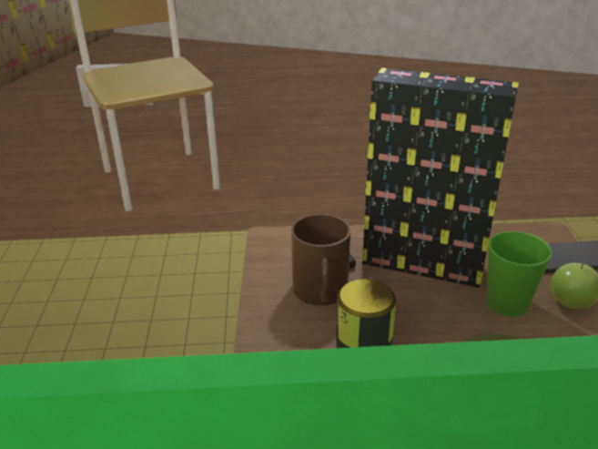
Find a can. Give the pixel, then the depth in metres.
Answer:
[365,314], 0.746 metres

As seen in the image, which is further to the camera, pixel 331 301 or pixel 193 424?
pixel 331 301

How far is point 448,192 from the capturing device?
89.3 cm

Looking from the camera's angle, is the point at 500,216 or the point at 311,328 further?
the point at 500,216

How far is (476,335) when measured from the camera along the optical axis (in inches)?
32.85

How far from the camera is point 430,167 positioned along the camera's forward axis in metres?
0.883

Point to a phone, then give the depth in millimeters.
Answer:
[585, 253], 1019 millimeters

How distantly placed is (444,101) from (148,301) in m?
0.522

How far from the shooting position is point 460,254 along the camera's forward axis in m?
0.939

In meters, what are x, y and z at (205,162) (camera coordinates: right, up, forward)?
(-0.432, 0.285, 2.850)

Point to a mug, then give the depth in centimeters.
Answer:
(319,258), 88.0 centimeters

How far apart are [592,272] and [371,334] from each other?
362mm

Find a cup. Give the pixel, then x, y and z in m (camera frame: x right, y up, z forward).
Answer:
(513,278), at (0.298, -0.074, 0.855)

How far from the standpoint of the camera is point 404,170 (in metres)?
0.900

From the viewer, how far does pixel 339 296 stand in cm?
77.4

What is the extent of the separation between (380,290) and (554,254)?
1.307 feet

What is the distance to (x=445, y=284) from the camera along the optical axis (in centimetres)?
96.7

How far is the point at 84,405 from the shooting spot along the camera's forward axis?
0.871 ft

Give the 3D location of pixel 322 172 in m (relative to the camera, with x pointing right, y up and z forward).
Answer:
(0.106, 0.231, 2.754)

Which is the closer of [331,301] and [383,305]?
[383,305]

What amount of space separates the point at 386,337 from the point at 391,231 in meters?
0.231
